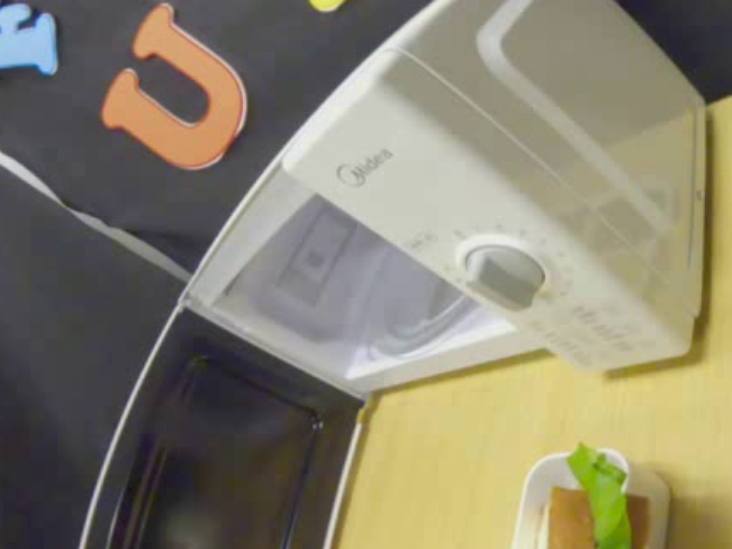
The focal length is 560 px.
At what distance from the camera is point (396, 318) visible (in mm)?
560

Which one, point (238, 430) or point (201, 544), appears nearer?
point (201, 544)

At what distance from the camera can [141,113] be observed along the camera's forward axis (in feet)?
2.707

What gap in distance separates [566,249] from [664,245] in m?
0.080

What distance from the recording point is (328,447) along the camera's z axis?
0.556 m

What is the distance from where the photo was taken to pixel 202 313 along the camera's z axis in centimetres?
55.8

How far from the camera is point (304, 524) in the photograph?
1.630 ft

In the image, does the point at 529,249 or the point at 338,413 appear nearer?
the point at 529,249

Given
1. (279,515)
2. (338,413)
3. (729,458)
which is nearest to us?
(729,458)

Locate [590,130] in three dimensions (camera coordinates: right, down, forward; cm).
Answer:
(10.9, -9.0, 26.0)

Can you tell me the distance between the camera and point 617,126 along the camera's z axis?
0.915 ft

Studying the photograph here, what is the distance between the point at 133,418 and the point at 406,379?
0.904 feet

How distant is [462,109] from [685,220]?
172 mm

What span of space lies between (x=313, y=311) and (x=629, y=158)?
421 mm

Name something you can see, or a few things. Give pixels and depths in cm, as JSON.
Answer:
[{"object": "open door", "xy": [218, 510], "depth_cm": 47.3}, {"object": "microwave", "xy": [496, 198], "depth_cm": 22.1}]

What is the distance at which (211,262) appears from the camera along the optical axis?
465mm

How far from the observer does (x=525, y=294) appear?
0.837ft

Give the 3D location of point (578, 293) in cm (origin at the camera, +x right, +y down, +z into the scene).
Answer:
(10.2, 0.9, 25.0)
